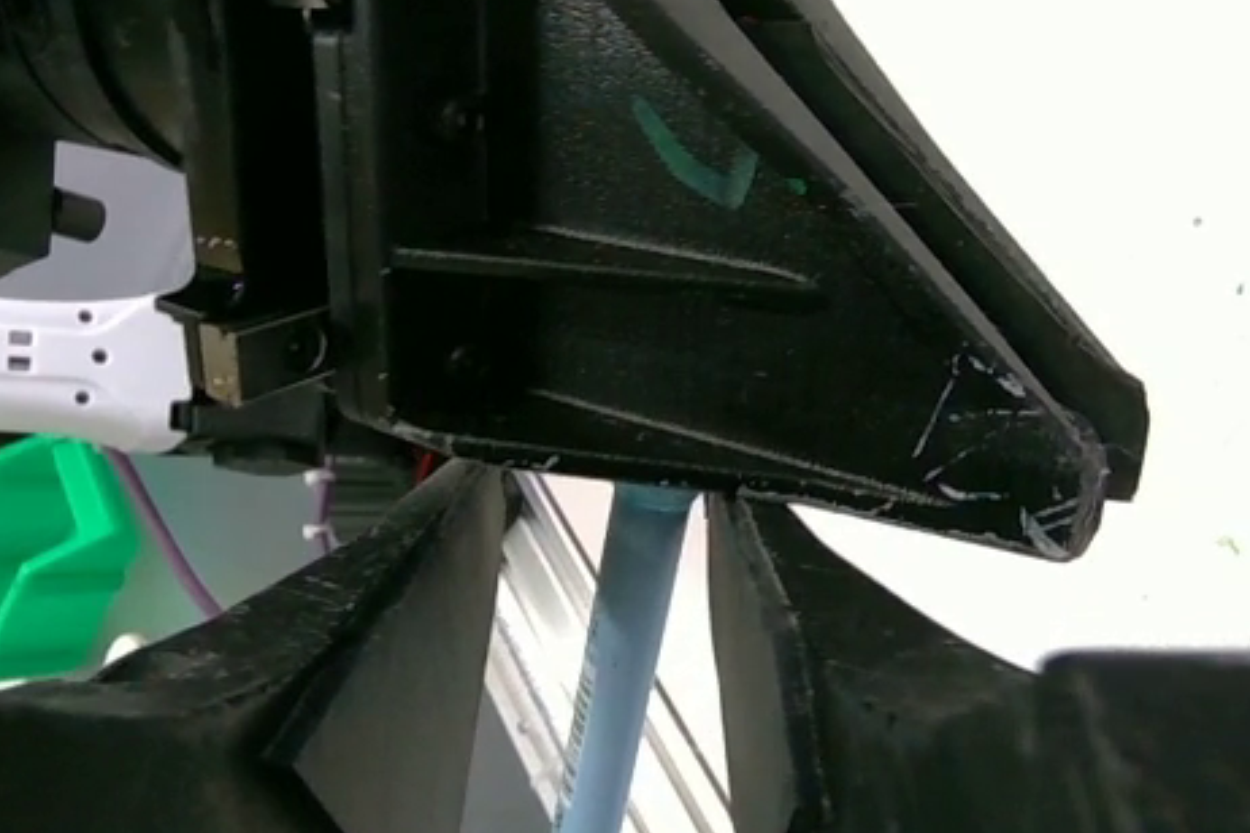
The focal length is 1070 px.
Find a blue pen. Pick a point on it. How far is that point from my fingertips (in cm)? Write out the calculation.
Where the fingertips would meet: at (600, 473), depth ≈ 14.9 cm
Blue pen: at (650, 515), depth ≈ 14.4 cm
Forward = object depth - fingertip depth = 14.4 - 14.9 = -0.5 cm
Right of the fingertips ≈ 0.7 cm
Down from the fingertips ≈ 0.5 cm
Straight-line distance = √(forward² + right² + down²) = √((-0.5)² + 0.7² + 0.5²) = 1.0 cm
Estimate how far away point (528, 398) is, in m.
0.136
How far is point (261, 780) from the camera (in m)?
0.061
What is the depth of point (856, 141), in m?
0.123
